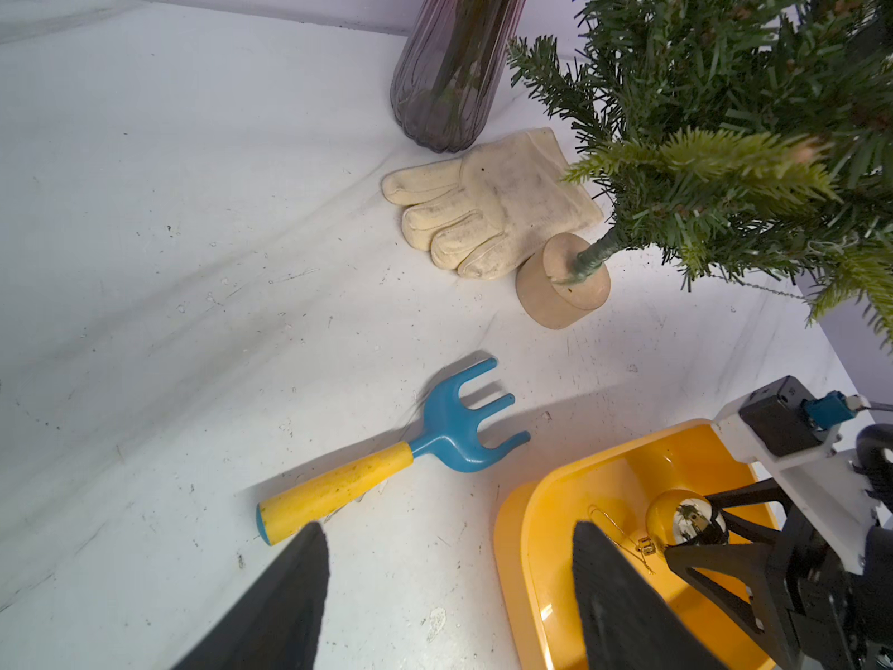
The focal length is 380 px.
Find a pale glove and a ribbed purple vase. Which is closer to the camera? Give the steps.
Pale glove: pixel (491, 201), depth ~ 39.4 cm
Ribbed purple vase: pixel (451, 63), depth ~ 33.0 cm
Depths: 33.0 < 39.4
Closer to the camera: ribbed purple vase
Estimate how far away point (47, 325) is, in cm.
23.4
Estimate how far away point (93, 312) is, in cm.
24.5
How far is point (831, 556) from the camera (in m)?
0.213
